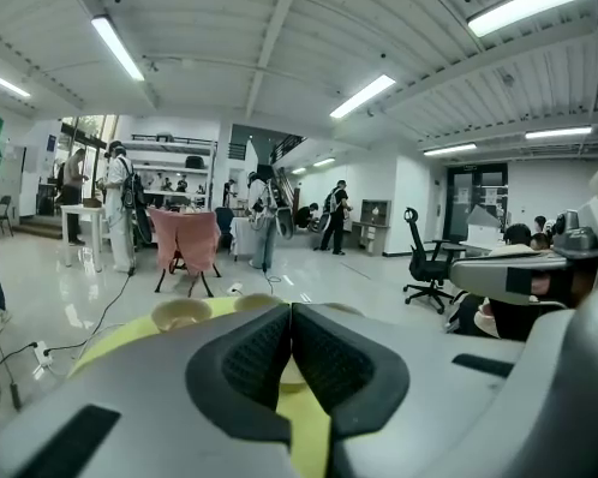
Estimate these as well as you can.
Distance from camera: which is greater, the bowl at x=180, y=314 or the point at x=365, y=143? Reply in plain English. Of the bowl at x=180, y=314 and the point at x=365, y=143, the more distant from the viewpoint is the point at x=365, y=143.
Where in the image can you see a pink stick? I don't see any pink stick in this image.
